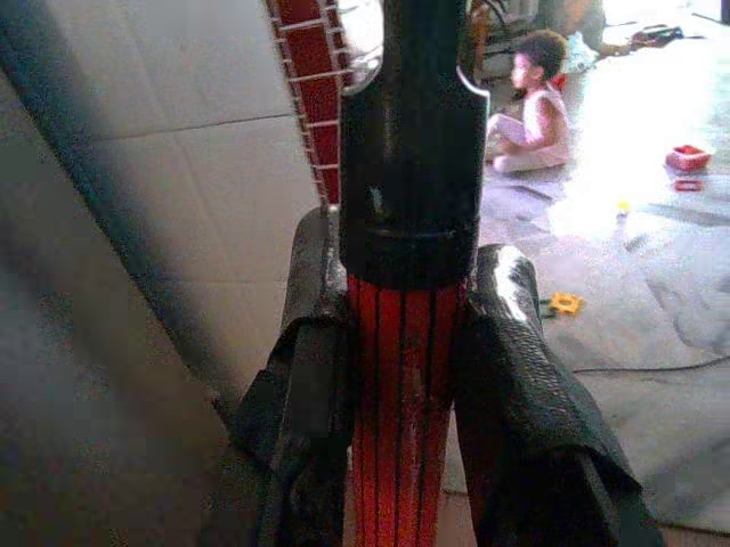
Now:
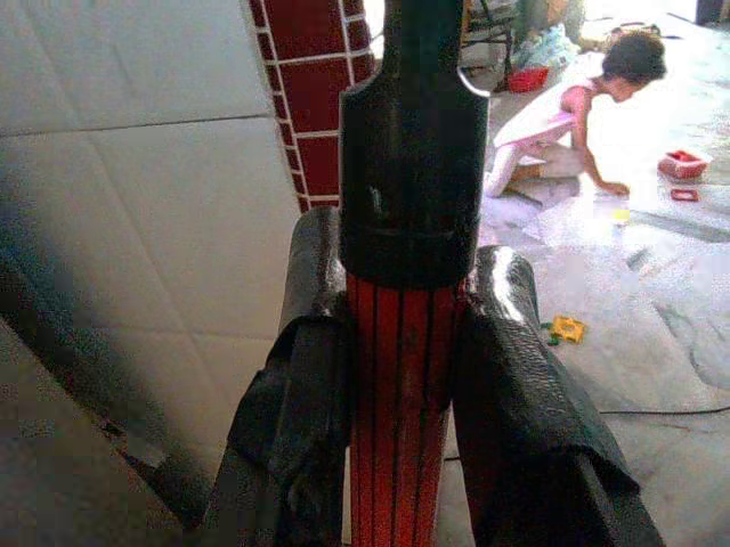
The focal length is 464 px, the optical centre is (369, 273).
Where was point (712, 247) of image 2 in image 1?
[707, 231]
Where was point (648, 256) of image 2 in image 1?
[646, 241]
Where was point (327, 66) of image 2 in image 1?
[325, 81]
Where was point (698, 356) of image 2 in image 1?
[683, 323]
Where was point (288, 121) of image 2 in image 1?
[303, 116]
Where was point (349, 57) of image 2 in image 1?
[338, 75]
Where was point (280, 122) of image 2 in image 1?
[298, 117]
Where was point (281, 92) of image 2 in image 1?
[299, 98]
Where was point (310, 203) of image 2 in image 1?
[320, 172]
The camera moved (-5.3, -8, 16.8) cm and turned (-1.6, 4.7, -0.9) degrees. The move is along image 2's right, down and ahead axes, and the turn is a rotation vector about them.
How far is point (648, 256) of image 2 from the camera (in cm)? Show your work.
In image 1: (646, 241)
Lens distortion: small
Corrected for the turn = (646, 241) rotated by (1.6, -4.7, 0.9) degrees = (598, 234)
Disparity in x = 598 − 648 = -50 px
Pixels from centre = 598 − 369 = 229 px
Depth = (focal length × move right − pixels from centre × move ahead) / disparity = (464 × (-5.3) − 229 × 16.8) / (-50) = (-2459.2 − 3847.2) / (-50) = -6306.4 / (-50) = 126.1 cm
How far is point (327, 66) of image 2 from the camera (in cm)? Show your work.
In image 1: (325, 81)
Lens distortion: small
Corrected for the turn = (325, 81) rotated by (1.6, -4.7, 0.9) degrees = (289, 62)
Disparity in x = 289 − 327 = -38 px
Pixels from centre = 289 − 369 = -80 px
Depth = (focal length × move right − pixels from centre × move ahead) / disparity = (464 × (-5.3) − (-80) × 16.8) / (-38) = (-2459.2 − (-1344)) / (-38) = -1115.2 / (-38) = 29.3 cm
